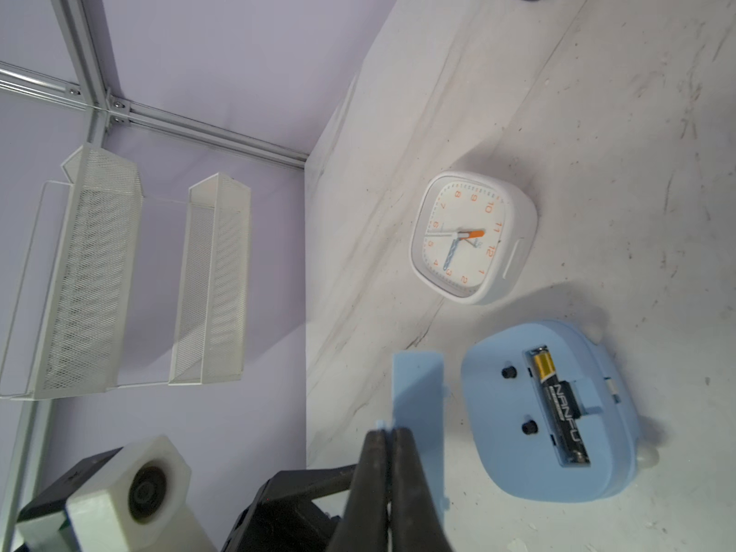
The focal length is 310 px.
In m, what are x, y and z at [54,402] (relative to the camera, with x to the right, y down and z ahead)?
(-0.472, 0.178, 0.502)

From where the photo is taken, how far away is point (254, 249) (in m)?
0.70

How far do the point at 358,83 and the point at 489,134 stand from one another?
341 millimetres

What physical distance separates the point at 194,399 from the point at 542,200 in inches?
24.89

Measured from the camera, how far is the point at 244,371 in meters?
0.64

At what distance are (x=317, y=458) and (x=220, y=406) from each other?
20.6 centimetres

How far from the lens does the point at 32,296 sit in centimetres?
50.9

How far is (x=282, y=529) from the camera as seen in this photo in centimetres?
17.9

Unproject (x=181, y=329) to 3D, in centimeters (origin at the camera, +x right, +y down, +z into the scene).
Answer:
(-33.2, 8.9, 58.0)

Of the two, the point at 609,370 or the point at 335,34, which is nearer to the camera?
the point at 609,370

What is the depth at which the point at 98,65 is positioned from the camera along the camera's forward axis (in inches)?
20.86

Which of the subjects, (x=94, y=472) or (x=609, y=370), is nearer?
(x=94, y=472)

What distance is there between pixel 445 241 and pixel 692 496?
0.19 m

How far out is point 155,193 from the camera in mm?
633

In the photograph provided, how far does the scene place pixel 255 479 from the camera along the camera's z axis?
606mm

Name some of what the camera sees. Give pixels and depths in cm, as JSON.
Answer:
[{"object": "blue battery cover", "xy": [416, 391], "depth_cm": 9.9}, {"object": "alarm", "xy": [494, 459], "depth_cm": 19.7}]

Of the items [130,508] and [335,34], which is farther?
[335,34]

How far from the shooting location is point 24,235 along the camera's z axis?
0.53m
